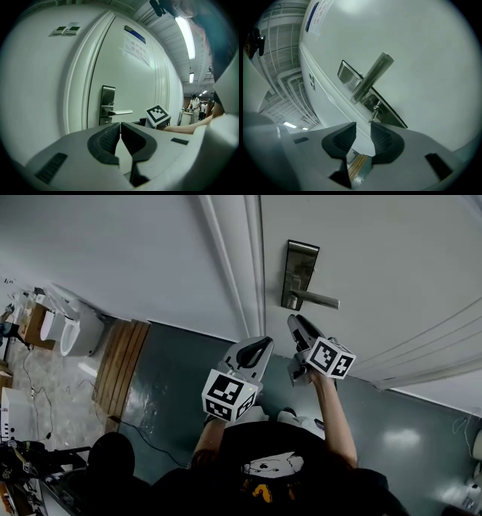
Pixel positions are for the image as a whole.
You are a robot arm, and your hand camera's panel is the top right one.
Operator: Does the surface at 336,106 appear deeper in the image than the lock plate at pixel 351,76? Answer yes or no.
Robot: Yes
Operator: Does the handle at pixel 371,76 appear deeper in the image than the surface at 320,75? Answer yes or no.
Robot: No
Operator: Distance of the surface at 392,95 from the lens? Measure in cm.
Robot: 14.1 centimeters
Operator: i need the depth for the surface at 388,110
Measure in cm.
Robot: 15.7 centimeters
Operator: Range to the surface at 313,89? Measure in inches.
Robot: 20.2 inches
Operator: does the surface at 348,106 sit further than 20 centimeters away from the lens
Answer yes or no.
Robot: Yes
